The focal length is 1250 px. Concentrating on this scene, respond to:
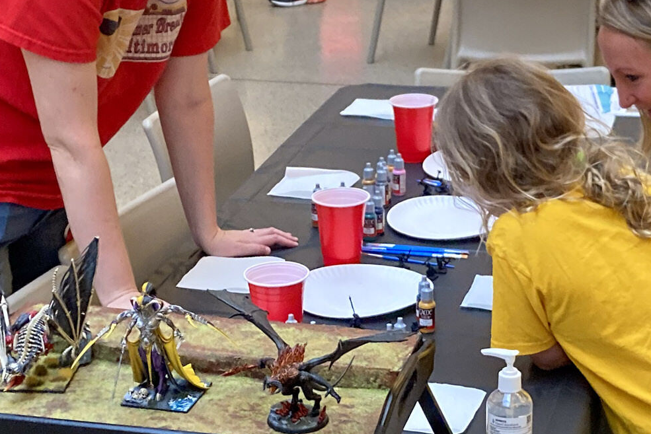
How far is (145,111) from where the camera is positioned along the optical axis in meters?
5.40

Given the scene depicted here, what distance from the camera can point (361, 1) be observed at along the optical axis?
22.7ft

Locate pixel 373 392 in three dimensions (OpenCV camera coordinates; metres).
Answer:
(0.05, 0.18, 1.28)

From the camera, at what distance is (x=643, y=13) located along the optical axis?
1.85m

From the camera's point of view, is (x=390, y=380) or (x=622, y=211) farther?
(x=622, y=211)

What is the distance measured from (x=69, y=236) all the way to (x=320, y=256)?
0.43m

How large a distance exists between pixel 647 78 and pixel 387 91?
3.81 ft

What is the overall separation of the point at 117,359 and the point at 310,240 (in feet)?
2.72

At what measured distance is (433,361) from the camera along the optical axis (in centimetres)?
160

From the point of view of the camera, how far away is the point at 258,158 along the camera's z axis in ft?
15.0

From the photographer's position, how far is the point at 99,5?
1.62 m

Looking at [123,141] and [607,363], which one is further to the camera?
[123,141]

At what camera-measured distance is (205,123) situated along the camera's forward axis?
6.79 ft

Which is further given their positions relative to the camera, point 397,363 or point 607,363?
point 607,363

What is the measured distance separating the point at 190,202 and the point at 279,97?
10.8 feet

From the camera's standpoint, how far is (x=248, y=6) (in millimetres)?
6911

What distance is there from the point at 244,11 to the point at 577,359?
17.4 feet

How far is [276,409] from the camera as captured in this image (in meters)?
1.23

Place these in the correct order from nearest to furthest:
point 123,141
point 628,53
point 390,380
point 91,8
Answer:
point 390,380
point 91,8
point 628,53
point 123,141

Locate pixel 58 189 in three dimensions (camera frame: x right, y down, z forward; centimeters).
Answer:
(-42, -4, 193)

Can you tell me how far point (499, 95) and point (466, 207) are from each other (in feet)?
1.83

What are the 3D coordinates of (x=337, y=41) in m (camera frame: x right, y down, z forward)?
(0.06, -0.87, 6.17)

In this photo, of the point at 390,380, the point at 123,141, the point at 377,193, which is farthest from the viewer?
the point at 123,141
